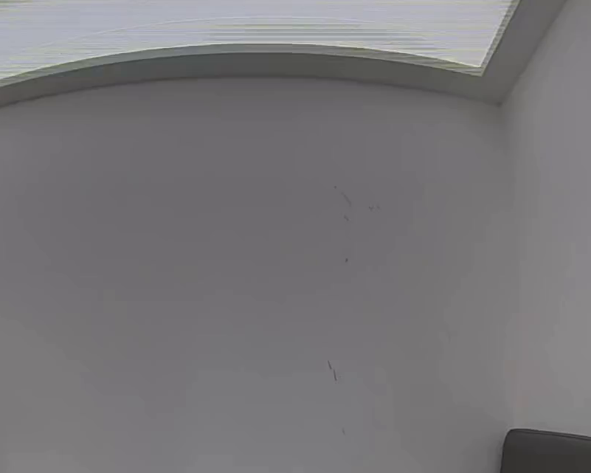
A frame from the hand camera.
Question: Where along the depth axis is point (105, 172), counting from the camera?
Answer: The image puts point (105, 172) at a depth of 1.65 m.

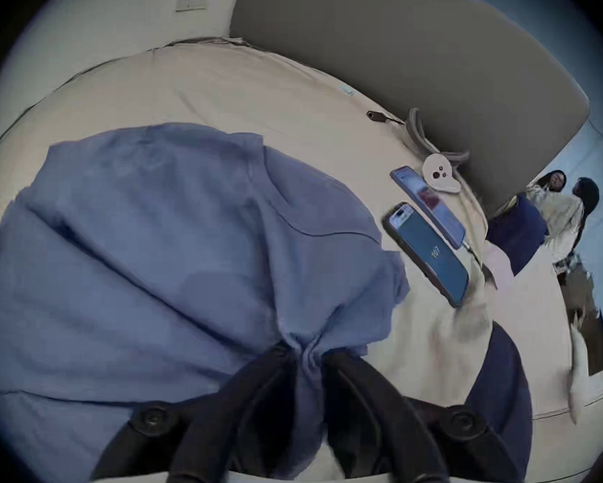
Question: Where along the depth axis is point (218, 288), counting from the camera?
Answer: The image puts point (218, 288) at a depth of 0.12 m.

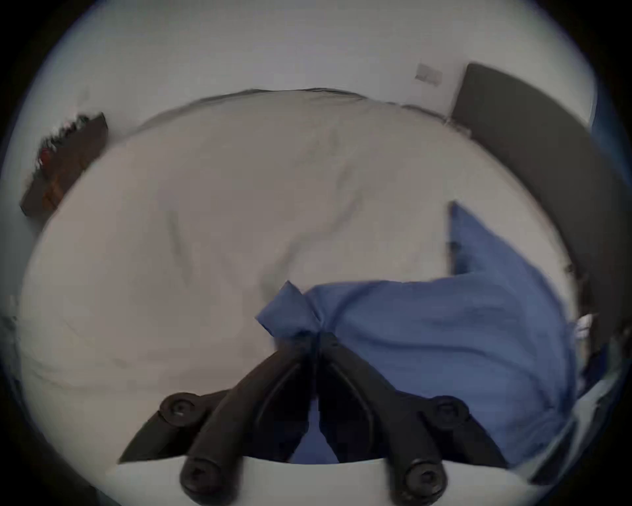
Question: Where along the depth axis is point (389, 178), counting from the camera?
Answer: The image puts point (389, 178) at a depth of 0.23 m.

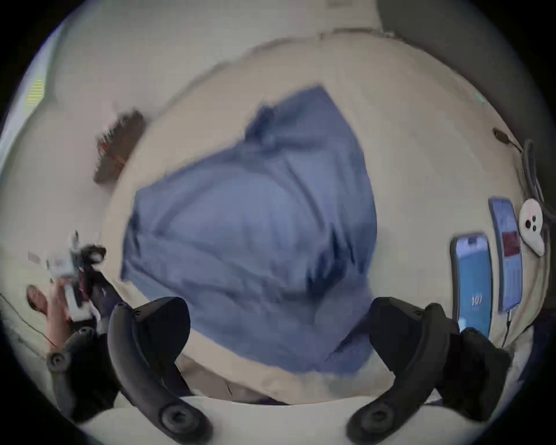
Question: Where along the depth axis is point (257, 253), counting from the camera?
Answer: The image puts point (257, 253) at a depth of 0.23 m.

